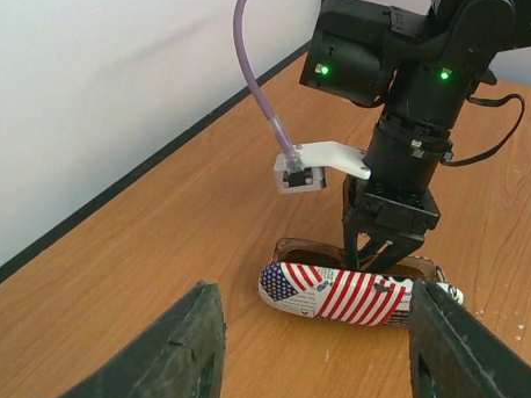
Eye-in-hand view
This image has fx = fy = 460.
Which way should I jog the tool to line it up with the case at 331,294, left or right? The case at 331,294? right.
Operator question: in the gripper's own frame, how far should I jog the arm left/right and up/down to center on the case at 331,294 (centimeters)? It's 1.3 centimeters right and 17.8 centimeters down.
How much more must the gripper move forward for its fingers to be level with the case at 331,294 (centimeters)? About 19.8 centimeters, forward only.
